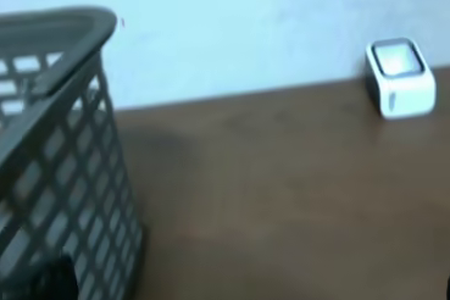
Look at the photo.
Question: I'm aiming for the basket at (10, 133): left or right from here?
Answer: left

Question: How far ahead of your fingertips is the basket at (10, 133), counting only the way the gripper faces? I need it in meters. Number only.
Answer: 0.120

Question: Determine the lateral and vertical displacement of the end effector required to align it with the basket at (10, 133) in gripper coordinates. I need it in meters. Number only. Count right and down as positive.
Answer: (-0.134, 0.021)

